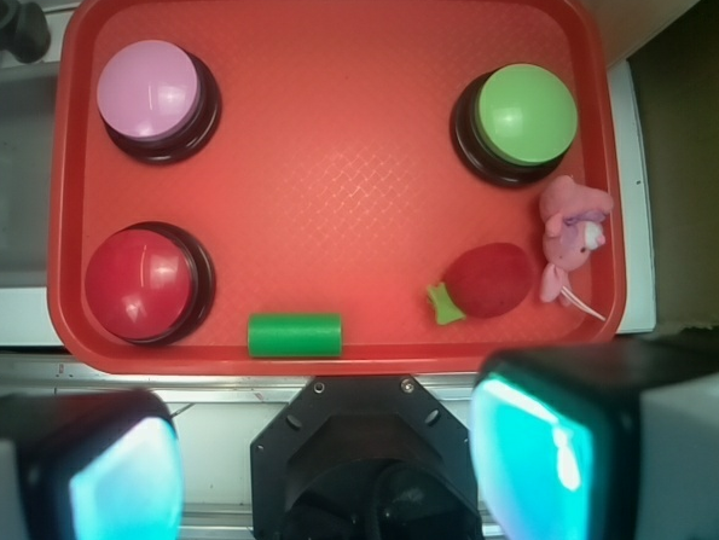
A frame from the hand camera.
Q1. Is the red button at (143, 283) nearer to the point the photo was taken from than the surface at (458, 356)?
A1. Yes.

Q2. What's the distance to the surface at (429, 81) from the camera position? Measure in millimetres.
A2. 299

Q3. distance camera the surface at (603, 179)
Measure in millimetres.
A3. 294

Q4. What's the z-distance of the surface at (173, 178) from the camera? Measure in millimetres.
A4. 275

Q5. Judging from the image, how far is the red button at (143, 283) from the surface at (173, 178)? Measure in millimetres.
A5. 86

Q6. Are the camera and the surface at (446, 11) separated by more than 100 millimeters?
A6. Yes.

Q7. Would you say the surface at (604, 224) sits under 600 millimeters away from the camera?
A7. Yes.

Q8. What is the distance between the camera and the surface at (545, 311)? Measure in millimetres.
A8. 295

